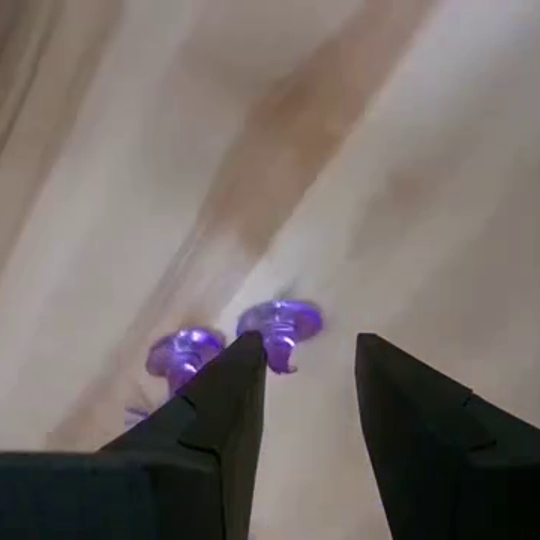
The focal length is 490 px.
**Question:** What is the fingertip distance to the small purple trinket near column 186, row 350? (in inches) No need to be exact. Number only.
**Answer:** 2

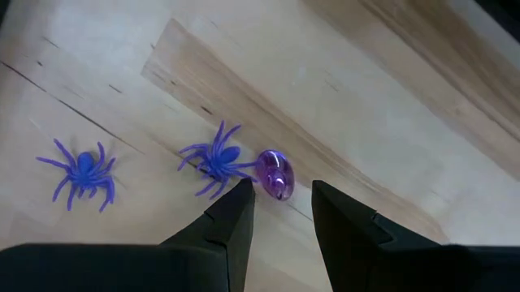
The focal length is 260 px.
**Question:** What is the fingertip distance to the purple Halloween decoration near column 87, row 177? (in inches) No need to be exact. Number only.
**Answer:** 3

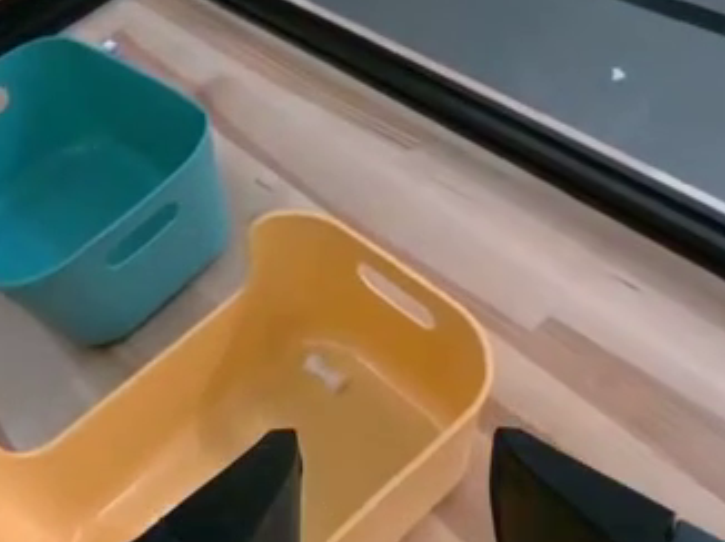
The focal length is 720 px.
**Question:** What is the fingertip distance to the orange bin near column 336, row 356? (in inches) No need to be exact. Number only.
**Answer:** 10

